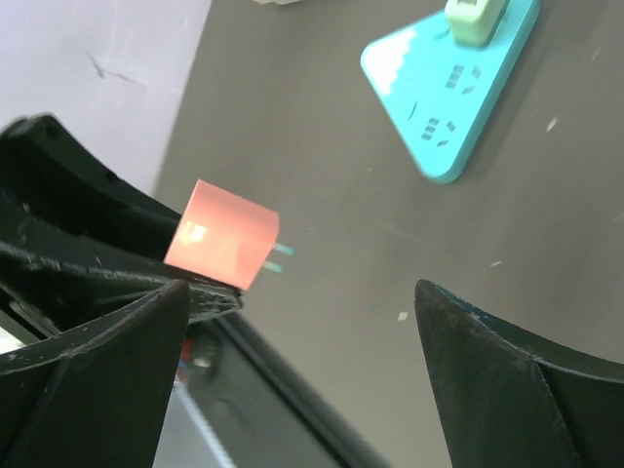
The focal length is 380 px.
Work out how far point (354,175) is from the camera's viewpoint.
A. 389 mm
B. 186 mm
A

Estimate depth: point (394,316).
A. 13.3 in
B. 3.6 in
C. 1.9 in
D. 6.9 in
A

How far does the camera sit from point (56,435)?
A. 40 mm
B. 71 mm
B

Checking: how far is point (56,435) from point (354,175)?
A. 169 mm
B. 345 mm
B

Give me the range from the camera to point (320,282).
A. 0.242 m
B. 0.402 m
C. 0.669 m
B

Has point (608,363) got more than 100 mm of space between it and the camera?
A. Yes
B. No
B

